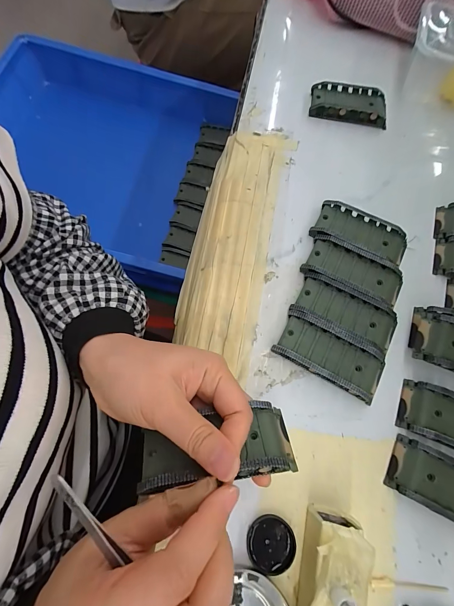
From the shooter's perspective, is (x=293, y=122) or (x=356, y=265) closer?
(x=356, y=265)

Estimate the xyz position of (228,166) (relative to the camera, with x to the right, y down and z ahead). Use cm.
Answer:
(0.1, -15.7, 33.5)

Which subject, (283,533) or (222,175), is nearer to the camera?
(283,533)

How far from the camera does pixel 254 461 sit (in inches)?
6.84

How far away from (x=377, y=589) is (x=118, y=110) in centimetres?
75.5

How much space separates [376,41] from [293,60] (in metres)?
0.118

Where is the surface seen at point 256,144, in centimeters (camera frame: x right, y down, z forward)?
(3.5, -18.8, 34.4)

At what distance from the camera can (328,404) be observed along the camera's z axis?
257 millimetres

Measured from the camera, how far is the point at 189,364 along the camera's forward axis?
190mm

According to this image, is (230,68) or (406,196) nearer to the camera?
(406,196)

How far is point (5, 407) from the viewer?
0.161 metres

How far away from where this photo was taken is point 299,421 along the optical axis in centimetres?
25.0

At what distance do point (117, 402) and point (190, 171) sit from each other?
0.458 meters

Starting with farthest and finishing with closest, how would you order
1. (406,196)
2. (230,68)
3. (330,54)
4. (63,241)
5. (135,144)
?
(230,68) → (135,144) → (330,54) → (406,196) → (63,241)

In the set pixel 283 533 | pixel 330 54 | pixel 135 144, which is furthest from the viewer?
pixel 135 144

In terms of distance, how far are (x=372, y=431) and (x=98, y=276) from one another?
269mm

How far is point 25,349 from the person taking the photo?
175mm

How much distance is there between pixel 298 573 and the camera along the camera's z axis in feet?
0.708

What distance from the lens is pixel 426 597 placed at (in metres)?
0.217

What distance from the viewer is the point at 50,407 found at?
0.185 meters

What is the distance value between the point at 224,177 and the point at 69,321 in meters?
0.224

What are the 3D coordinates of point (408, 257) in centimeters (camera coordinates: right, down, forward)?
(19.1, -4.8, 30.5)

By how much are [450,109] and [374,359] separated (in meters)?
0.362
